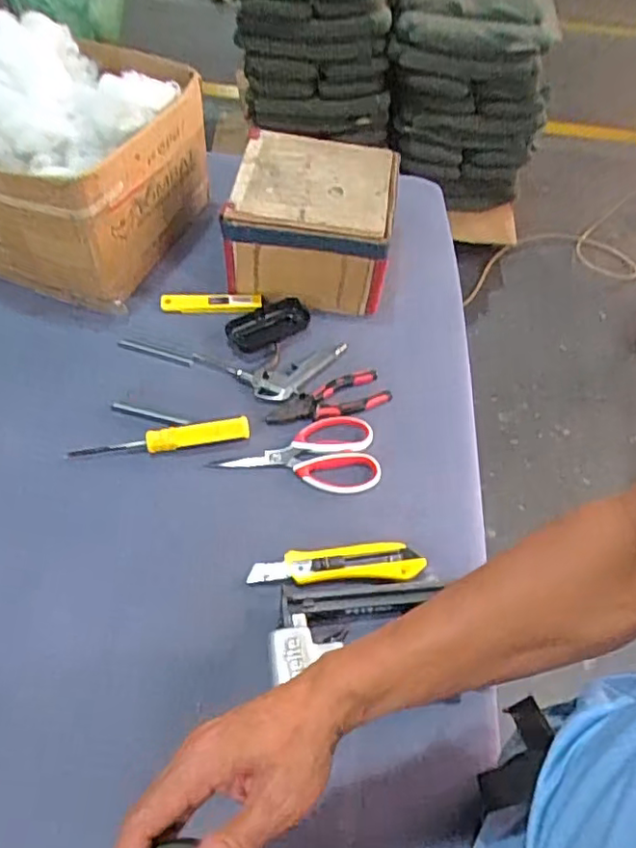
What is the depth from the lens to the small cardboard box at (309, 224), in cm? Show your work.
Edges: (219, 213), (390, 239)
Physical span across the view ~ 24.1 cm
Span in the image = sqrt((390 - 219)**2 + (239 - 213)**2) = 173 px
Focal length ~ 610 px
Distance from the camera = focal length * physical span / span in the image = 610 * 24.1 / 173 = 85.0 cm
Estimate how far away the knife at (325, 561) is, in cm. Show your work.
Edges: (251, 567), (426, 559)
Physical span across the view ~ 17.8 cm
Span in the image = sqrt((426 - 251)**2 + (567 - 559)**2) = 175 px
Distance from the camera = focal length * physical span / span in the image = 610 * 17.8 / 175 = 62.0 cm
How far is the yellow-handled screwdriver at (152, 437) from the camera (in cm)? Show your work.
Edges: (67, 455), (250, 427)
Physical span across the view ~ 20.7 cm
Span in the image = sqrt((250 - 67)**2 + (455 - 427)**2) = 185 px
Distance from the camera = focal length * physical span / span in the image = 610 * 20.7 / 185 = 68.3 cm
